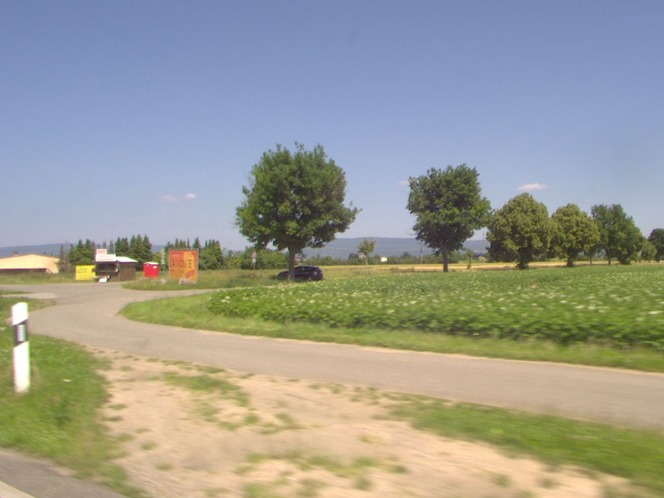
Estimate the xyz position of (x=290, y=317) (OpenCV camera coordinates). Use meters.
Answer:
(-1.17, 1.93, 15.18)

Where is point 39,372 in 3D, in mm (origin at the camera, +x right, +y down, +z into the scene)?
(-3452, 1425, 6606)

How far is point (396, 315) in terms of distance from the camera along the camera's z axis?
12.5 m

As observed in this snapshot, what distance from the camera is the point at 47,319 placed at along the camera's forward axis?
18.3 m

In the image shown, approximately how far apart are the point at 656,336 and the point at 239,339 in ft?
28.1

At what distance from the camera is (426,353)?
9.35 meters

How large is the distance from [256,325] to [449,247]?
49.2 meters

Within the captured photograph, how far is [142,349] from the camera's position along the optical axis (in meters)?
10.6

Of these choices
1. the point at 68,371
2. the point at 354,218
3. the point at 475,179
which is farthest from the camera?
the point at 475,179

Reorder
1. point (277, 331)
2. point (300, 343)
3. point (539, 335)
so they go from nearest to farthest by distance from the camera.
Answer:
point (539, 335) < point (300, 343) < point (277, 331)

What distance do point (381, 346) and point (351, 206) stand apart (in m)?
35.6

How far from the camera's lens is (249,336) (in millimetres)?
12619

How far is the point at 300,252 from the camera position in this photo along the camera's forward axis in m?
48.6

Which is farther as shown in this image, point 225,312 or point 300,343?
point 225,312

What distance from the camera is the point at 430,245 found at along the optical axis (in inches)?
2448

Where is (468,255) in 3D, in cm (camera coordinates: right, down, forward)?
(1921, 85, 7051)

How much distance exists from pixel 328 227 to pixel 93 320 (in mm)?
28517

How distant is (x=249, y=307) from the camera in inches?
653

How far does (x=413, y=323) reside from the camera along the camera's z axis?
12.4 metres

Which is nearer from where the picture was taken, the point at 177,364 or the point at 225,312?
the point at 177,364

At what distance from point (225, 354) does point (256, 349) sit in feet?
2.35

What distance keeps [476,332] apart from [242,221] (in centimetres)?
3514
